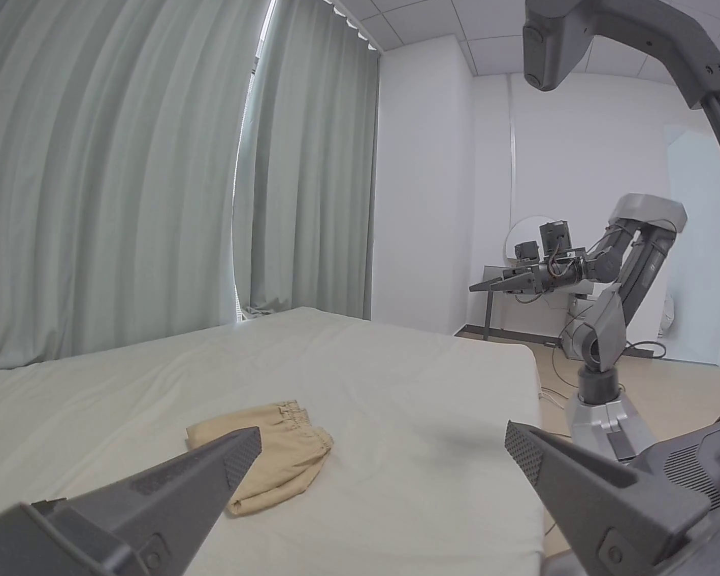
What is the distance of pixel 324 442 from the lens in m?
0.457

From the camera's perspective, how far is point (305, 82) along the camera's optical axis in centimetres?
153.7

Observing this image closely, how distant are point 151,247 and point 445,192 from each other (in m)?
2.098

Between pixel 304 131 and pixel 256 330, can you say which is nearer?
pixel 256 330

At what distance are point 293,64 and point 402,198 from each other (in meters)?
1.384

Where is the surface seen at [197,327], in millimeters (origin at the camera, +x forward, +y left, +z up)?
(1255, 856, -200)

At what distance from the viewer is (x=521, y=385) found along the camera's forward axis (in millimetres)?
743

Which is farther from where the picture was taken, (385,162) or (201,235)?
(385,162)

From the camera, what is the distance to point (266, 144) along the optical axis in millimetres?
1412

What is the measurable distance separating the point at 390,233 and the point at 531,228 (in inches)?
56.82

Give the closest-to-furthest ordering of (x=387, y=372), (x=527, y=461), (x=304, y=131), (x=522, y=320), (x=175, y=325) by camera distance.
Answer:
1. (x=527, y=461)
2. (x=387, y=372)
3. (x=175, y=325)
4. (x=304, y=131)
5. (x=522, y=320)

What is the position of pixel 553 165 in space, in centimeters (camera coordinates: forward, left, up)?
(213.3, -194.0, 127.9)

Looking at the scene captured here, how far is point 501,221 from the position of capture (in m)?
2.428

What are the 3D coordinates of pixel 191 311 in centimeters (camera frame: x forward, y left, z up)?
(122.3, 86.7, -11.5)

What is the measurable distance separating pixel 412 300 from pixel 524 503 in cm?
204.2

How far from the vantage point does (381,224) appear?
2.394 metres

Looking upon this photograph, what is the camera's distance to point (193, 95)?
100.8 centimetres

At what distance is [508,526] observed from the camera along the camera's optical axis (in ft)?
0.900

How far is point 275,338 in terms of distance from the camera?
1.175 m

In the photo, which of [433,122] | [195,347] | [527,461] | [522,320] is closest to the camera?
[527,461]

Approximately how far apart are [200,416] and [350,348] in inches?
25.47

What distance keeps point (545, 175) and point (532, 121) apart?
63.3cm

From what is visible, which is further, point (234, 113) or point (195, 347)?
point (234, 113)
